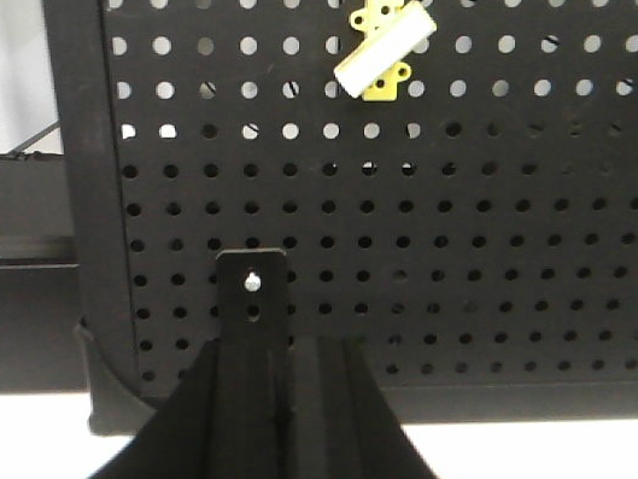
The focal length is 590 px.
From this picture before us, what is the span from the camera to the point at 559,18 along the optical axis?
22.4 cm

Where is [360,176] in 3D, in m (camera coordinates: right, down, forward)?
(0.017, -0.025, 0.240)

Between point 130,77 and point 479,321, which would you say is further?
point 479,321

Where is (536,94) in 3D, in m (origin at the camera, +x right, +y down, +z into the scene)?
(0.083, -0.055, 0.234)

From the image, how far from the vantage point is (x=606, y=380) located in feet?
0.953

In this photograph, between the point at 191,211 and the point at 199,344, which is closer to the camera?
the point at 191,211

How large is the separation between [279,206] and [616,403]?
0.188 m

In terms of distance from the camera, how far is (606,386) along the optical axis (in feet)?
0.953

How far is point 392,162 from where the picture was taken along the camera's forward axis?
0.786 ft

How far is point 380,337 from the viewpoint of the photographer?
271 mm

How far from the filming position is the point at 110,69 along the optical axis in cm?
21.5

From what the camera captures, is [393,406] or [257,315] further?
[393,406]

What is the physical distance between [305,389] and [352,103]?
0.510ft

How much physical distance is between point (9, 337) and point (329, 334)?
0.158 m

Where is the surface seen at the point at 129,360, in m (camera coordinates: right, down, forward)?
(-0.085, 0.054, 0.263)

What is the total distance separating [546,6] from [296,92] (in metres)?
0.096

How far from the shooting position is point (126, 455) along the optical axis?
75 millimetres

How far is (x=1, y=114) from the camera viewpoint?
2.962 ft

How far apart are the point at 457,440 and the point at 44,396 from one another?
20.6cm

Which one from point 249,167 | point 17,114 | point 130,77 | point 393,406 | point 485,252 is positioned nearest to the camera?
point 130,77

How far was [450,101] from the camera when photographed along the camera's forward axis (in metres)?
0.232

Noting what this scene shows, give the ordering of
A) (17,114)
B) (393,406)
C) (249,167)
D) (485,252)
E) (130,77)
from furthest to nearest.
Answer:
(17,114), (393,406), (485,252), (249,167), (130,77)
